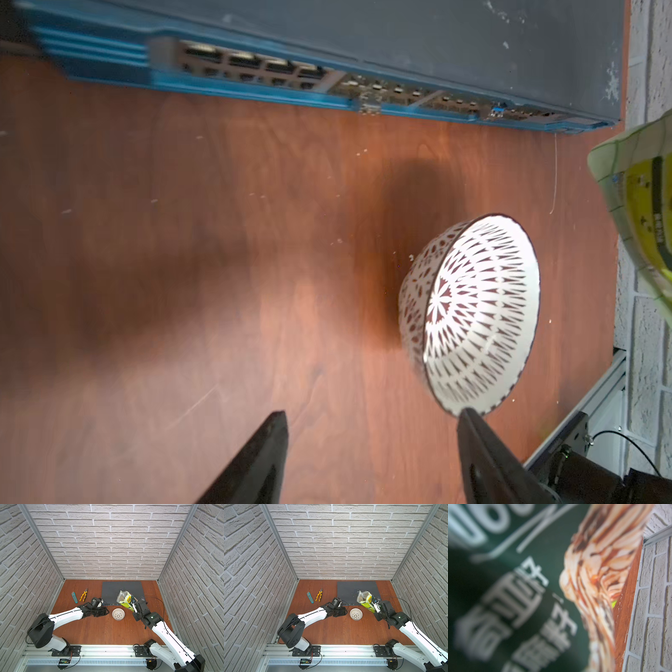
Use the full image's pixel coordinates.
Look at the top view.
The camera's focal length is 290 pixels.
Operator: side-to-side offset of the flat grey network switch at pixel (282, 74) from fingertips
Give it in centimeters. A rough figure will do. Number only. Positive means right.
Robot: -4
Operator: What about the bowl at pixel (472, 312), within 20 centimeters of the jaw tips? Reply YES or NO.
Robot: YES
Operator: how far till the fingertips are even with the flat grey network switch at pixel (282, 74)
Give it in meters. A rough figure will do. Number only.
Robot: 0.07
